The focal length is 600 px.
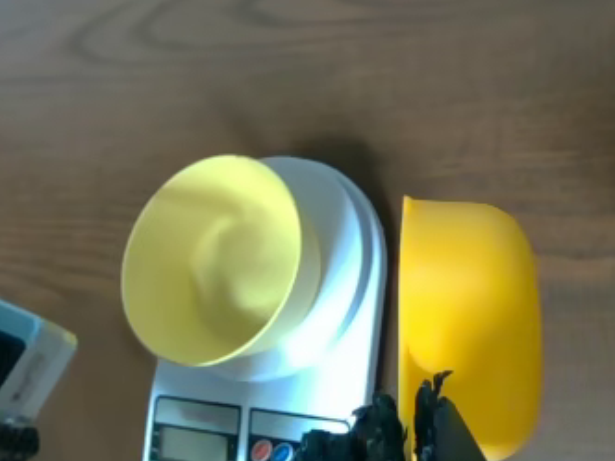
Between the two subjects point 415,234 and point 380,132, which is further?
point 380,132

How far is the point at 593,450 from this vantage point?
0.286 m

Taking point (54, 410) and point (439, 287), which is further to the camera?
point (54, 410)

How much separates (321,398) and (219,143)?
0.732ft

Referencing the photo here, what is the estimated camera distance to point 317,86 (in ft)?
1.471

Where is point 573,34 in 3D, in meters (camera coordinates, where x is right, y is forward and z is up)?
(0.168, 0.362, 0.125)

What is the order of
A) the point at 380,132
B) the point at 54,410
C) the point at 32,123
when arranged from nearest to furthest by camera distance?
the point at 380,132, the point at 54,410, the point at 32,123

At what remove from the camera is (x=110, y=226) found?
507mm

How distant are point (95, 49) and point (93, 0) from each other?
62 millimetres

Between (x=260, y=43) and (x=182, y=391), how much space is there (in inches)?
10.75

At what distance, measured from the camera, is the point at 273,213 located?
36.9cm

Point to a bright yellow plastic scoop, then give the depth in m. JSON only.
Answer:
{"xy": [469, 324], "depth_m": 0.111}

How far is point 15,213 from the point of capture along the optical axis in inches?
22.50

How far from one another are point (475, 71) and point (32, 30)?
1.579 ft

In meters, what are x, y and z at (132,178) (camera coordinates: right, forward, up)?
(-0.140, 0.513, 0.042)

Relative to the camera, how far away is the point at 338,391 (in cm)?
34.3

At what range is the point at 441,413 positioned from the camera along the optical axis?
82mm

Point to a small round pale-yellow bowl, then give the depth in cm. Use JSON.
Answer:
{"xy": [213, 260], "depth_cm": 39.0}

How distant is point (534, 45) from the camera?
37.2 centimetres
